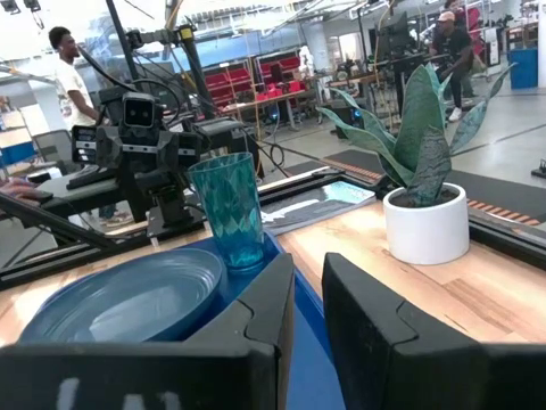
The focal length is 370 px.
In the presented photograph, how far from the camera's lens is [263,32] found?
190.24 inches

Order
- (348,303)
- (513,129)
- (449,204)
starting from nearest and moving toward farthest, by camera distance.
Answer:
1. (348,303)
2. (449,204)
3. (513,129)

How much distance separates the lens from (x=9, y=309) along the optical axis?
0.622 metres

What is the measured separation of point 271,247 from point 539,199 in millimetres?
2485

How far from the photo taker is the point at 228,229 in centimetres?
52.2

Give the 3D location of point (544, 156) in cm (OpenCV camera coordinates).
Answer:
(217.4, -38.7, 294.0)

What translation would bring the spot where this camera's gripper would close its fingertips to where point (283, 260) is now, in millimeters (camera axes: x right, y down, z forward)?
(-7, -4, -9)

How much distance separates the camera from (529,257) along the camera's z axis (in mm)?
403

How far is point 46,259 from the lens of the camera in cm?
77.7

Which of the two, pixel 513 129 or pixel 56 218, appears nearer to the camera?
pixel 56 218

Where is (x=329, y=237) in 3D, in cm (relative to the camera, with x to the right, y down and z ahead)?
(8.7, 5.0, 57.4)

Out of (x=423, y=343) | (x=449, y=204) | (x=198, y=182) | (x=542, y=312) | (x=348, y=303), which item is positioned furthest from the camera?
(x=198, y=182)

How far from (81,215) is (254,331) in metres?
1.286

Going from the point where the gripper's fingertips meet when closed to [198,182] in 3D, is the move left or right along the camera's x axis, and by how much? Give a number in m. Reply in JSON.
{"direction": "left", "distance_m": 0.112}

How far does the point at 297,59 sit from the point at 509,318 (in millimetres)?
5126

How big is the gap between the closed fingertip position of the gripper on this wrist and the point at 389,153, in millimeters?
357

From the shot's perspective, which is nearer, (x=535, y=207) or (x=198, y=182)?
(x=198, y=182)

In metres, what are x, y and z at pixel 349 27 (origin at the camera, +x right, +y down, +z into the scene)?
(1.032, -2.384, 4.968)

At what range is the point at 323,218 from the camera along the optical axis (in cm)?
65.8

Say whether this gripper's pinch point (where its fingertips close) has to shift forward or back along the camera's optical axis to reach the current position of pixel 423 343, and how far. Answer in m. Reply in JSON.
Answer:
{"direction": "back", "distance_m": 0.051}

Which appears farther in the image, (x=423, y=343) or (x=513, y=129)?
(x=513, y=129)

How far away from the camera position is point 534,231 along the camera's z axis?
0.440 metres

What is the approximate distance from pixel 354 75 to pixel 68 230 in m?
4.912

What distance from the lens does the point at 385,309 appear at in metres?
0.071

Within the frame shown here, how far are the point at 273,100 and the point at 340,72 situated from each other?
1.004 m

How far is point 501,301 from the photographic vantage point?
1.124ft

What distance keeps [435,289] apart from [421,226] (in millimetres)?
85
